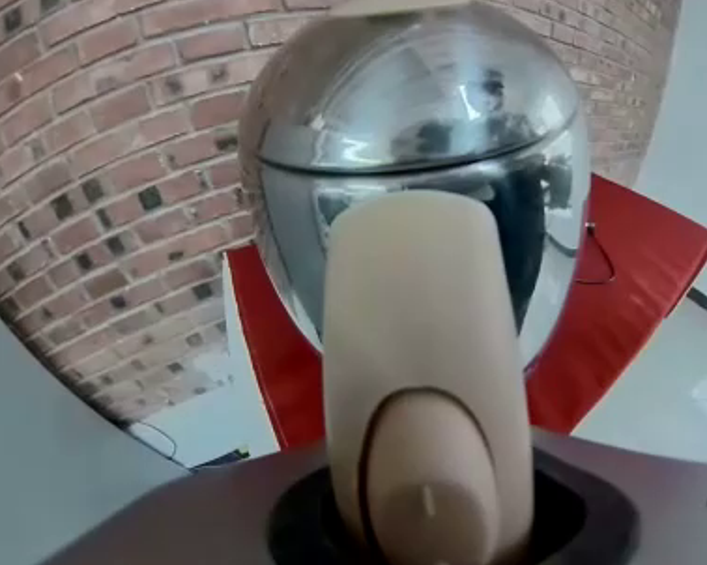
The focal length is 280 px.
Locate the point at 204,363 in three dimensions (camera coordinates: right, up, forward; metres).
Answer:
(-0.419, -0.220, 0.775)

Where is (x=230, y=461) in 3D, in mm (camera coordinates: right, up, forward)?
(-472, -629, 943)

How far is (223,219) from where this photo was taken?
0.590 metres

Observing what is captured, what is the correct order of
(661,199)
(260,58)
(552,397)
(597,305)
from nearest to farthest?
(552,397) < (597,305) < (260,58) < (661,199)

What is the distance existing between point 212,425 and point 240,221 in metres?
0.684

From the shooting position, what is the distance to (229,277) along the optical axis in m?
0.562

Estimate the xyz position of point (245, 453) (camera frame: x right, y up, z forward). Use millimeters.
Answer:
(-418, -609, 964)

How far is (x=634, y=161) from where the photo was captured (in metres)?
1.006

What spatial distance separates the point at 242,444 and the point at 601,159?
74.56 inches

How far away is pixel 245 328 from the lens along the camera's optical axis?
0.452 meters

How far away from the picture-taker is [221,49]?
1.333 feet

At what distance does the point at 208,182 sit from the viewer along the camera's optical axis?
538mm

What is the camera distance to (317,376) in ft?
1.195

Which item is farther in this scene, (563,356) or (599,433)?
(599,433)

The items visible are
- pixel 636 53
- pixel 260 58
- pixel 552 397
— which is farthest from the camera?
pixel 636 53

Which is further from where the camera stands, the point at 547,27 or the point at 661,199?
the point at 661,199

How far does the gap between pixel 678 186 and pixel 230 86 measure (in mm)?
2132

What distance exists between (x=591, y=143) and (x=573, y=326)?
1.048m

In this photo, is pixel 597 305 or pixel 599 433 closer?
pixel 597 305

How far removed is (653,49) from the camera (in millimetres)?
580

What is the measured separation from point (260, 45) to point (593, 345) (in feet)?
2.394

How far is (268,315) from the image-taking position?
466 mm

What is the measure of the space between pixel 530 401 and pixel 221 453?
1052 millimetres
